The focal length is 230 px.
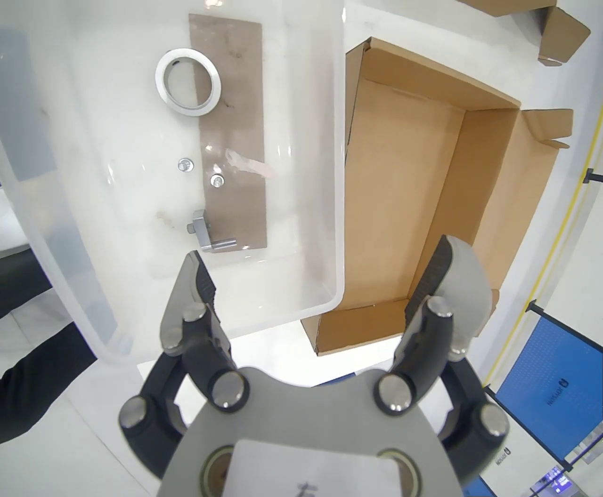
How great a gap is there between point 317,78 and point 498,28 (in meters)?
0.268

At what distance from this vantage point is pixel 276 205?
0.258 meters

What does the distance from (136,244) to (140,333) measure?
90mm

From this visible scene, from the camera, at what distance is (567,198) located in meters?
1.976

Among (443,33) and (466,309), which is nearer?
(466,309)

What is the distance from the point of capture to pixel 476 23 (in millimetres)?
258

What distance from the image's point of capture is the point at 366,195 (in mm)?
294

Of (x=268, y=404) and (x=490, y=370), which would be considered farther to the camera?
(x=490, y=370)

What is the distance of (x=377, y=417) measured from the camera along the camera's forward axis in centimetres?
5.4

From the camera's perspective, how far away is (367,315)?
0.359 meters

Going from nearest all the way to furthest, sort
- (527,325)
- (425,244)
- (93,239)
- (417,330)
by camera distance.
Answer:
(417,330)
(93,239)
(425,244)
(527,325)

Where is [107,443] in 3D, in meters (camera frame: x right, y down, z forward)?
(-1.232, 1.226, 1.158)

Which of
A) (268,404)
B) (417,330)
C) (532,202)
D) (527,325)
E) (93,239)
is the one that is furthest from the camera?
(527,325)

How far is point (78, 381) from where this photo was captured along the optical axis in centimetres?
96.9

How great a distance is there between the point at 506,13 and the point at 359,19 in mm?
207

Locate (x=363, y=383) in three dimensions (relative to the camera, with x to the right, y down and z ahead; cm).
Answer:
(1.4, 3.9, 6.0)

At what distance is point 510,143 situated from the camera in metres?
0.269

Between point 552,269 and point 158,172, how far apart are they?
3505mm

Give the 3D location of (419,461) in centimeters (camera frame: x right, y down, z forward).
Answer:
(2.3, 4.9, 4.7)

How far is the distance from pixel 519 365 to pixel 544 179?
3.418m

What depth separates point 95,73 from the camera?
0.514 feet

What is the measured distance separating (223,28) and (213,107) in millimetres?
63

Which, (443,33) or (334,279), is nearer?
(334,279)
